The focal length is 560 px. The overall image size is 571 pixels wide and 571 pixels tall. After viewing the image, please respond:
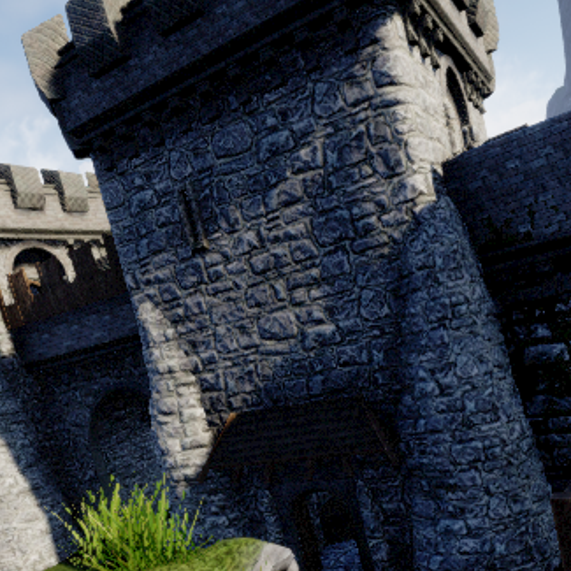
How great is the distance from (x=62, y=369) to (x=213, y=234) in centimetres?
1216

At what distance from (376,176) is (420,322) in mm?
3573

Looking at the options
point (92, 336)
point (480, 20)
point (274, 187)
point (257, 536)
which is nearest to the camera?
point (274, 187)

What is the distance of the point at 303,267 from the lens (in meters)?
14.8

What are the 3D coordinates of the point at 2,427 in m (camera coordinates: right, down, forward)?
(-11.63, 6.03, 23.49)

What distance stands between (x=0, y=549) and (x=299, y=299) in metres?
17.3

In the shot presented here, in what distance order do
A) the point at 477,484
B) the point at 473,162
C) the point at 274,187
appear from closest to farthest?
the point at 477,484 < the point at 473,162 < the point at 274,187

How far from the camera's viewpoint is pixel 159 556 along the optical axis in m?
4.27

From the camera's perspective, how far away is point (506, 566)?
1154 centimetres

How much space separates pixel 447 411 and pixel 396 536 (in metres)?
4.16

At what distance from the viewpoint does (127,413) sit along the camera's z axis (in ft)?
85.1

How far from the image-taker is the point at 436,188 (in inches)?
537

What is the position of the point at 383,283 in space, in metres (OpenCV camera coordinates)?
(2.43, 0.04, 13.73)

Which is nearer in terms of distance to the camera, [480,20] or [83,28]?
[83,28]

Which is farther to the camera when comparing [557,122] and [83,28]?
[83,28]

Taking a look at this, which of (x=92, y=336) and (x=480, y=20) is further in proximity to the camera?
(x=92, y=336)

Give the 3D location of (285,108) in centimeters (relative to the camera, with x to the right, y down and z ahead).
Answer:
(7, -419, 1483)

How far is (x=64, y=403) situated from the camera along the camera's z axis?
25077 millimetres

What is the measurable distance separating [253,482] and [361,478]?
11.7 feet

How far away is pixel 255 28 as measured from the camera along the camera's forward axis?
14520mm

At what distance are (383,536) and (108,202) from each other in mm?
12701

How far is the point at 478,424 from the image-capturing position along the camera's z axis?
12050 millimetres

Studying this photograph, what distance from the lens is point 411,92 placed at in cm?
1354
